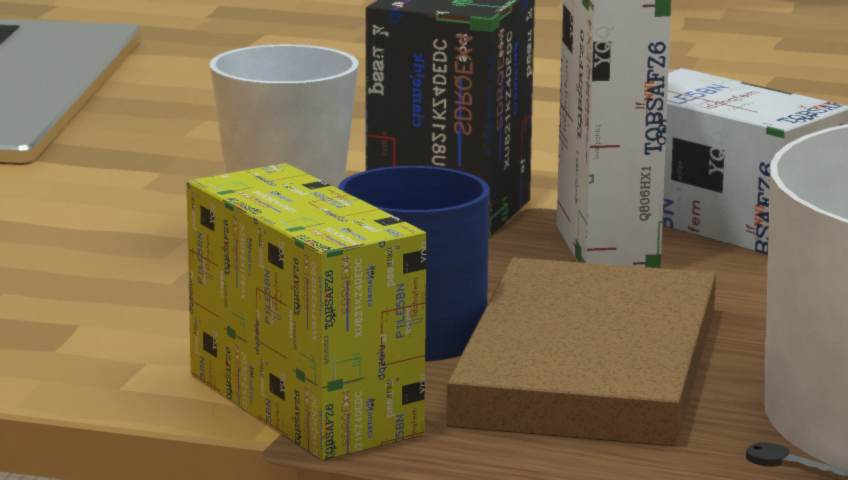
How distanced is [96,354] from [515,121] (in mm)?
310

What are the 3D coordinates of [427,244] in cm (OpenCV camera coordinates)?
(0.2, 0.2, 125.4)

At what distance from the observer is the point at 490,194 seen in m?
1.443

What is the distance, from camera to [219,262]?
3.966 feet

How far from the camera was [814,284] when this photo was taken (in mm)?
1144

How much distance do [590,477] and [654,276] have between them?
0.206 m

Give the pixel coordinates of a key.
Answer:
(784, 457)

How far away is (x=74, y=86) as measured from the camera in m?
1.697

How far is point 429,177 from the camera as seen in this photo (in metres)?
1.317

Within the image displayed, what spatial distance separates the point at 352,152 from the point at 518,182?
15.2 cm

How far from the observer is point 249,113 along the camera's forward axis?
1373mm

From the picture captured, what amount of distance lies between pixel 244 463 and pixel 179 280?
0.223 m

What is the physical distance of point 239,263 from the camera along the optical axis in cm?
119.2

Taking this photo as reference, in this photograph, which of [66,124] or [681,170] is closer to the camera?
[681,170]

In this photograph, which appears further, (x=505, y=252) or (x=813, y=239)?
(x=505, y=252)

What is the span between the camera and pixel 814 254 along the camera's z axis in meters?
1.140

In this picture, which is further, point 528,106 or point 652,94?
point 528,106

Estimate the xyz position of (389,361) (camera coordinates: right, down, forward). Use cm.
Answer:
(-1.5, 5.4, 116.4)
